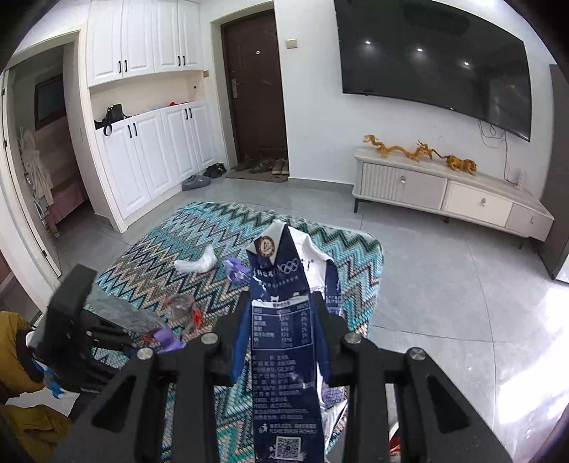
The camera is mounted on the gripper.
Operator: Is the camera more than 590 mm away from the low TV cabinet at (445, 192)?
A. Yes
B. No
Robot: A. Yes
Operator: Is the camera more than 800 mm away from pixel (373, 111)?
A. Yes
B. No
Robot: A. Yes
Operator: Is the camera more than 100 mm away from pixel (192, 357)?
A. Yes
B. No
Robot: B. No
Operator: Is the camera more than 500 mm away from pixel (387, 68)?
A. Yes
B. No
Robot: A. Yes
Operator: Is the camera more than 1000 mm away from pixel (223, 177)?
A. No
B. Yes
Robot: B. Yes
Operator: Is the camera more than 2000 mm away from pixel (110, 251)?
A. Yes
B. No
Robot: B. No
